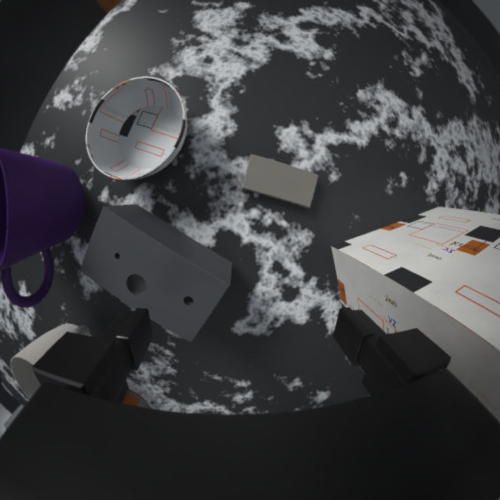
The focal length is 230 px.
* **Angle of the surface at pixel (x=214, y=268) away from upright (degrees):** 0°
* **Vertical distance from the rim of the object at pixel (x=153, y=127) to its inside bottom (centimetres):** 3.3cm
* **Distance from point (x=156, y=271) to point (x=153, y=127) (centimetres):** 11.8cm
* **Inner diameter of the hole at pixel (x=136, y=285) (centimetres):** 1.5cm
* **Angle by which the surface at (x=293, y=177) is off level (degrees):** 0°
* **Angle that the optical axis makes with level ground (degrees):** 77°
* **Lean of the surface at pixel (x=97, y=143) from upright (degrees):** 11°
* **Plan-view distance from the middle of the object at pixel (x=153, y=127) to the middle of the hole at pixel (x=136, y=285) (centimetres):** 10.9cm
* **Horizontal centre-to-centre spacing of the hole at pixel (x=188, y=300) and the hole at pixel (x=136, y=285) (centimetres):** 3.6cm
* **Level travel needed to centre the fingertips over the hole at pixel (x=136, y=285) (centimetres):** 7.1cm
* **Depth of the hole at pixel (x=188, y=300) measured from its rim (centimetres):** 0.5cm
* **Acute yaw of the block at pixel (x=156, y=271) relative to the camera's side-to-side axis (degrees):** 33°
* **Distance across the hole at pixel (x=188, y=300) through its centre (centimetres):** 0.6cm
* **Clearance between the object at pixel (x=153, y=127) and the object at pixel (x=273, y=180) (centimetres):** 5.0cm
